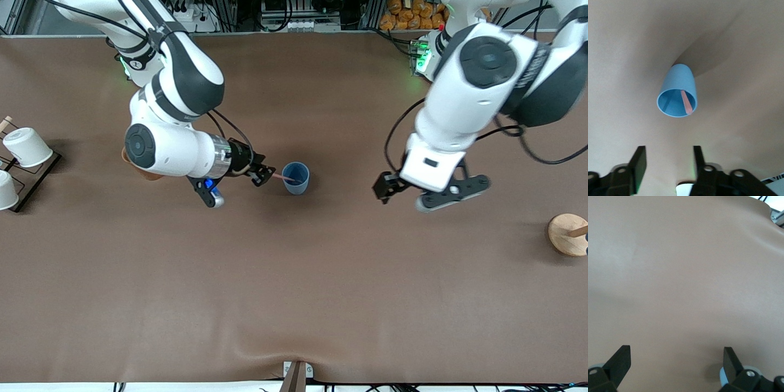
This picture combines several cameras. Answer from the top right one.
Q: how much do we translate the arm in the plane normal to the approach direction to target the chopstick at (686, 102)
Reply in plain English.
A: 2.3 centimeters to the right and 2.0 centimeters up, roughly.
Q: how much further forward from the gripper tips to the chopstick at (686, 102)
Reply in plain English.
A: It's 16.9 centimeters.
